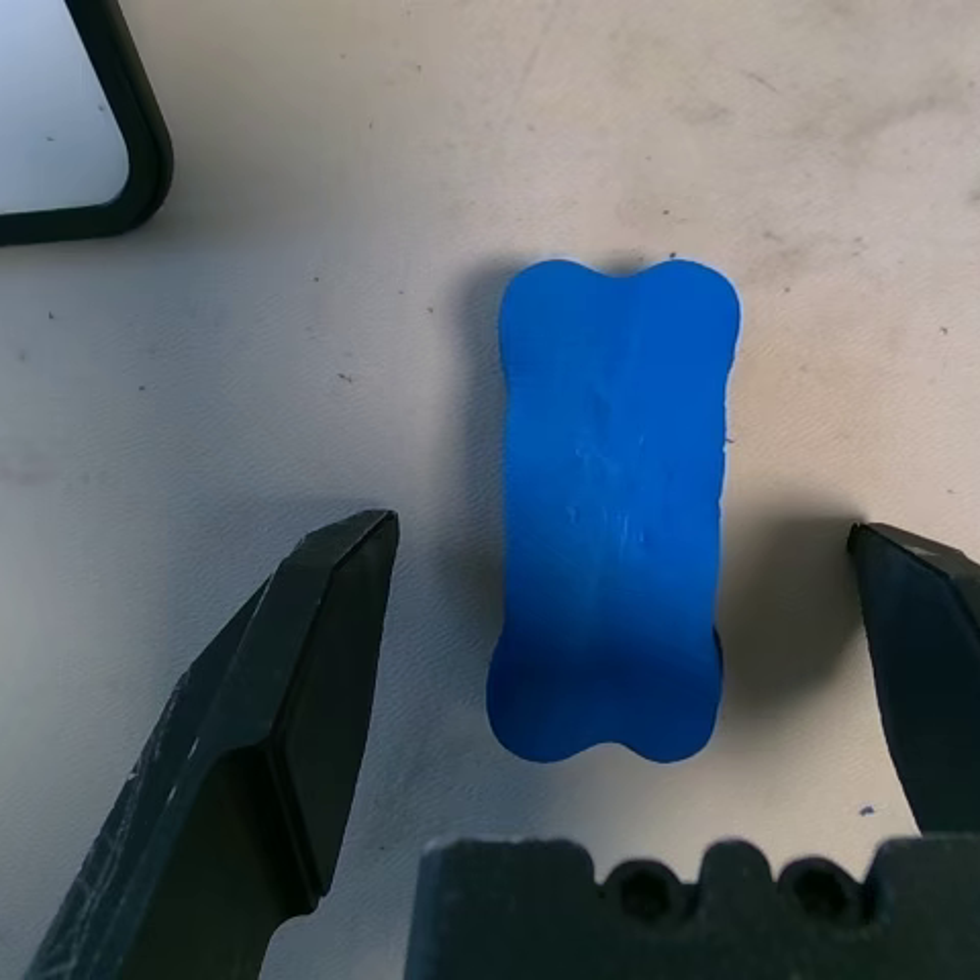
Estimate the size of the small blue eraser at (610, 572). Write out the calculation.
Physical size ≈ 6.1 cm
Edges: (605, 742), (621, 274)
Size in pixels = √((621 - 605)² + (742 - 274)²) = 468 px
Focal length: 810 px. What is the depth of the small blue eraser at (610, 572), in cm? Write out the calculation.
Depth = focal length · physical size / size in pixels = 810 · 6.1 / 468 = 10.6 cm
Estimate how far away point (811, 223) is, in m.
0.115
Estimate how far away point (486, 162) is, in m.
0.120
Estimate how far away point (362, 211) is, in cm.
12.1
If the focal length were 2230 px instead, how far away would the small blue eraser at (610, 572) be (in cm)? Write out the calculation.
Depth = focal length · physical size / size in pixels = 2230 · 6.1 / 468 = 29.1 cm
